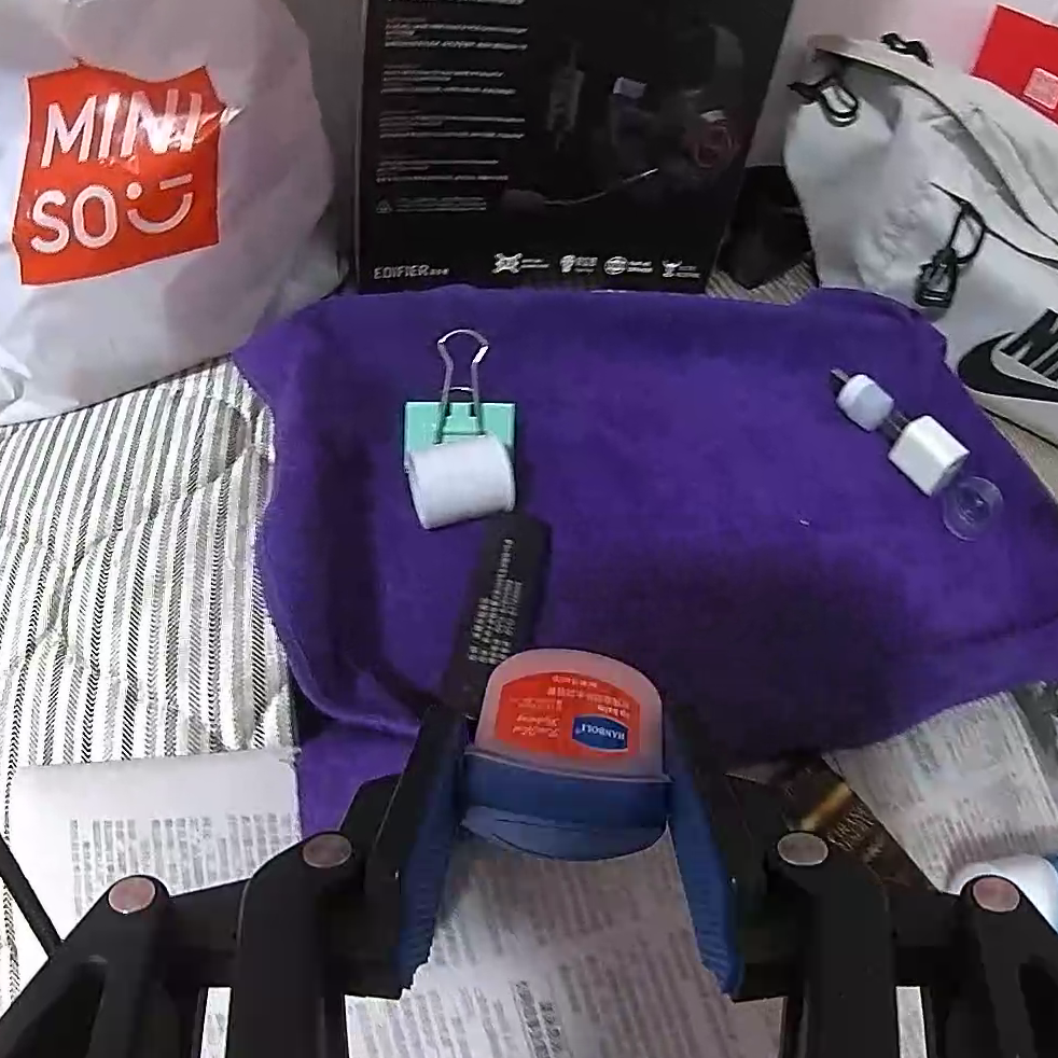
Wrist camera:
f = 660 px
If you stood behind the camera looking the way it points, which hand would be on the side of the Miniso bag at pixel (108, 155): left or right?
Answer: left
Would the left arm have the shorter reach to the Miniso bag at pixel (108, 155), if arms stood at the photo's left and right edges?
Answer: yes
